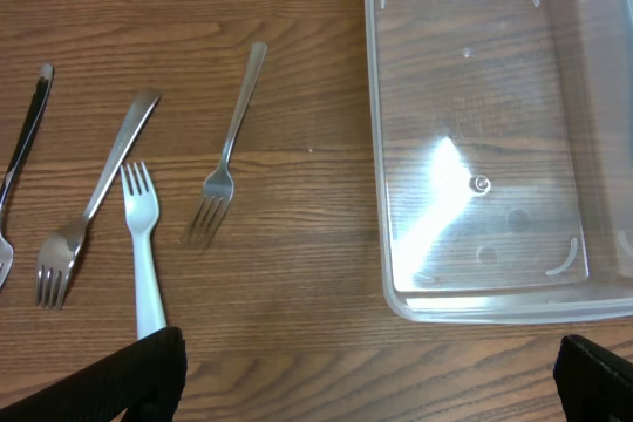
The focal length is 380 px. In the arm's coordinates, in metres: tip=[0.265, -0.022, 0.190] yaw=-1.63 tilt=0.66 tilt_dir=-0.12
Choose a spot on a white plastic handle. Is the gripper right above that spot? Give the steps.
White plastic handle: at (151, 317)
Spot straight below the gripper: (358, 310)
Error right in the image: about -0.152 m
Error up in the image: about -0.006 m
Image right, in the arm's axes = (cos(yaw), sin(yaw)) = (cos(-1.63), sin(-1.63)) = (-0.059, -0.998)
Image up, in the arm's axes = (-sin(yaw), cos(yaw)) = (0.998, -0.059)
Move = error right * image right + error up * image up = -0.152 * (-0.059, -0.998) + (-0.006) * (0.998, -0.059) = (0.003, 0.152) m
Goal = tip + move = (0.265, -0.022) + (0.003, 0.152) = (0.268, 0.130) m
Distance to move = sqrt(0.003^2 + 0.152^2) = 0.152 m
Lined up (within 0.02 m)? 0.152 >= 0.02, so no
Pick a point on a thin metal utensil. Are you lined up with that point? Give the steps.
Thin metal utensil: at (213, 203)
Spot straight below the gripper: (358, 310)
Error right in the image: about -0.116 m
Error up in the image: about 0.081 m
Image right, in the arm's axes = (cos(yaw), sin(yaw)) = (cos(-1.63), sin(-1.63)) = (-0.059, -0.998)
Image up, in the arm's axes = (-sin(yaw), cos(yaw)) = (0.998, -0.059)
Move = error right * image right + error up * image up = -0.116 * (-0.059, -0.998) + 0.081 * (0.998, -0.059) = (0.088, 0.111) m
Goal = tip + move = (0.265, -0.022) + (0.088, 0.111) = (0.353, 0.089) m
Distance to move = sqrt(0.088^2 + 0.111^2) = 0.142 m
Lined up (within 0.02 m)? 0.142 >= 0.02, so no
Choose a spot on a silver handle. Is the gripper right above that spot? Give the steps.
Silver handle: at (145, 100)
Spot straight below the gripper: (358, 310)
Error right in the image: about -0.179 m
Error up in the image: about 0.167 m
Image right, in the arm's axes = (cos(yaw), sin(yaw)) = (cos(-1.63), sin(-1.63)) = (-0.059, -0.998)
Image up, in the arm's axes = (-sin(yaw), cos(yaw)) = (0.998, -0.059)
Move = error right * image right + error up * image up = -0.179 * (-0.059, -0.998) + 0.167 * (0.998, -0.059) = (0.177, 0.169) m
Goal = tip + move = (0.265, -0.022) + (0.177, 0.169) = (0.442, 0.147) m
Distance to move = sqrt(0.177^2 + 0.169^2) = 0.245 m
Lined up (within 0.02 m)? 0.245 >= 0.02, so no
